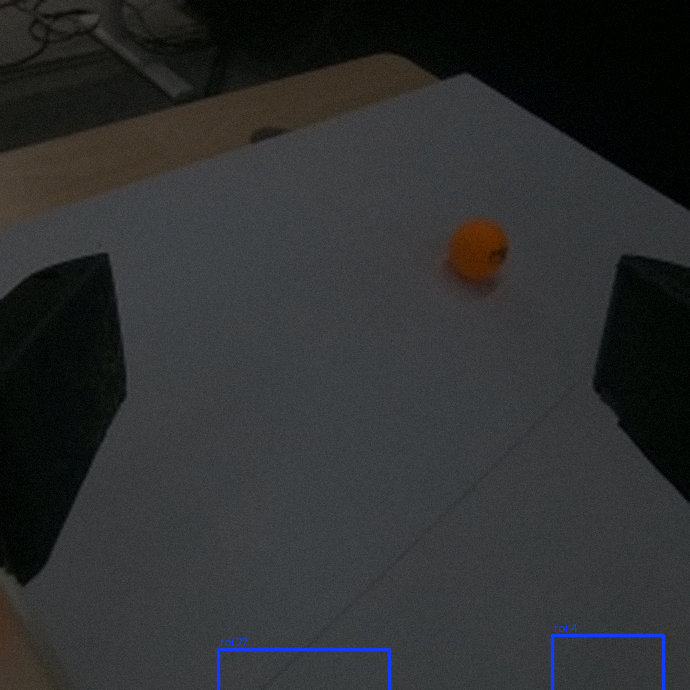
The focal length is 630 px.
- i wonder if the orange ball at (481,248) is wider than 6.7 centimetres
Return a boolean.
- false
